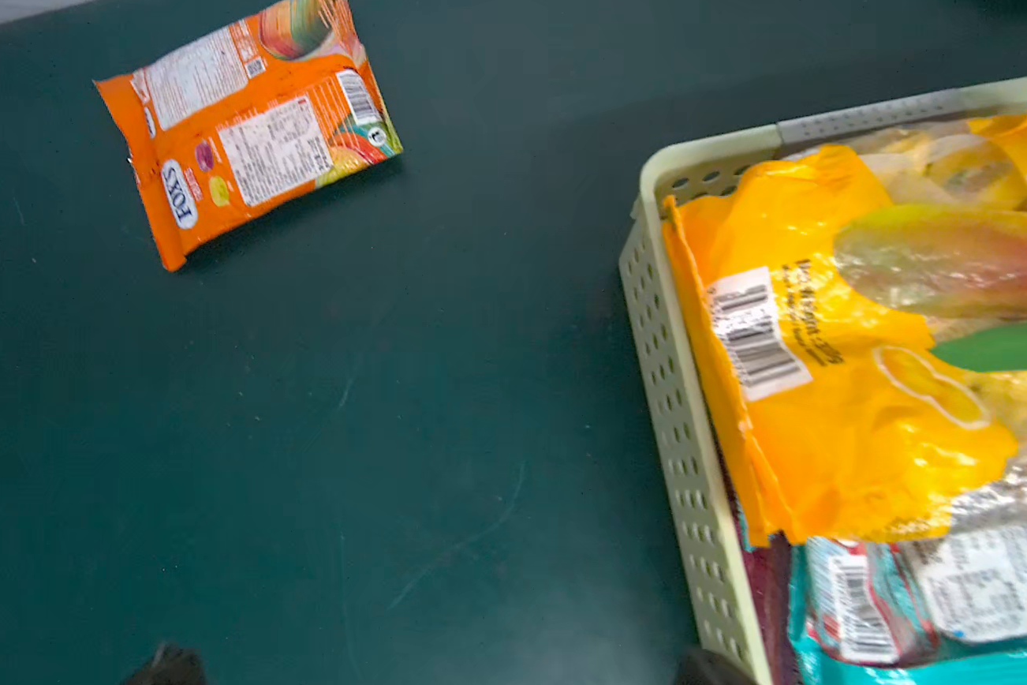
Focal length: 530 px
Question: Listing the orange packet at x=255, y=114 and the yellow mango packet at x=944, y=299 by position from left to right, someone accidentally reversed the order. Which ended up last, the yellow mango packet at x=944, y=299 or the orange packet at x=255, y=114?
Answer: the orange packet

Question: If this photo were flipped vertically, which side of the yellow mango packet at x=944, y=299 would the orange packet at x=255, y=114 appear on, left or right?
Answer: left

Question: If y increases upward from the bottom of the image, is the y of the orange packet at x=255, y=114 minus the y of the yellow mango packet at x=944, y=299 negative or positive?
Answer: positive

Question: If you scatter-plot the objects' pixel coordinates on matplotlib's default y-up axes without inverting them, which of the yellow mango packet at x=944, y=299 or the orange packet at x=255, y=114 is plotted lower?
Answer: the orange packet

